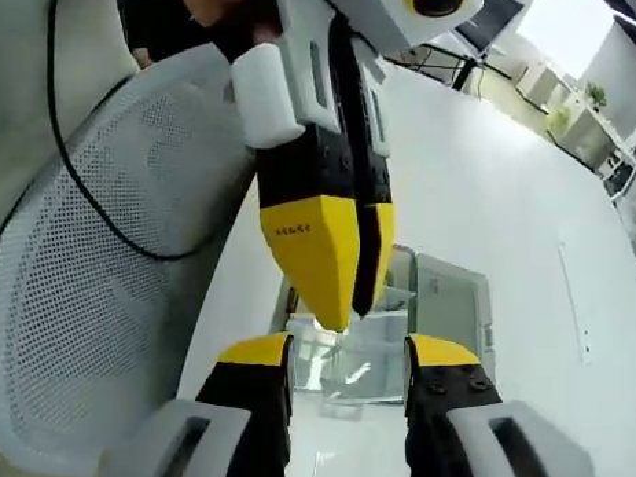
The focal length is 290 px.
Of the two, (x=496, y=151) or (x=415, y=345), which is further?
(x=496, y=151)

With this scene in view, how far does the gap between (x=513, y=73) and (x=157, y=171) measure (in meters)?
4.896

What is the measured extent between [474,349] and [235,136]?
0.385 meters

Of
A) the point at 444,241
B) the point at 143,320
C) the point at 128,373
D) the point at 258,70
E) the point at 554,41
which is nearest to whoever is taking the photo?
the point at 258,70

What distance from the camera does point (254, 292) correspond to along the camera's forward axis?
0.285 m

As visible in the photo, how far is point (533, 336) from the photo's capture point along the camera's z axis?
31.9 cm

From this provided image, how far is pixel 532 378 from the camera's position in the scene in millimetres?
280

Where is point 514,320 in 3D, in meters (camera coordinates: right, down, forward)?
(0.269, 0.123, 0.327)

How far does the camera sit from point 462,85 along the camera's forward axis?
0.830 m

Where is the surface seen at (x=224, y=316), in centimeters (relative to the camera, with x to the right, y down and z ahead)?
(-9.0, 7.7, 26.4)

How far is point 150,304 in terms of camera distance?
24.0 cm

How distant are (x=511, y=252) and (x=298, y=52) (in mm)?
458

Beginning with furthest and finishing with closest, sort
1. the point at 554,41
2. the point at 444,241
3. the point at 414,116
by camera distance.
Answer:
the point at 554,41 > the point at 414,116 > the point at 444,241

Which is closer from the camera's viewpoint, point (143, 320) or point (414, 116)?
point (143, 320)

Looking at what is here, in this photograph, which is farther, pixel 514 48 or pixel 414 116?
pixel 514 48

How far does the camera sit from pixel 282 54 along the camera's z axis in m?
0.078

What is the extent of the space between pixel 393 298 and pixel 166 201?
246 millimetres

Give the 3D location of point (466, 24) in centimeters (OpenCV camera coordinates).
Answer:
(48.0, -69.3, 66.3)

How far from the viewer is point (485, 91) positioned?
8.842ft

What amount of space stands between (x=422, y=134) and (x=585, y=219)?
55.1cm

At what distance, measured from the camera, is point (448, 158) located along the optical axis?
487 millimetres

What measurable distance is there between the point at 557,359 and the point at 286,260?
0.460 meters

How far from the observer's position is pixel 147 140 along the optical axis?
0.228m
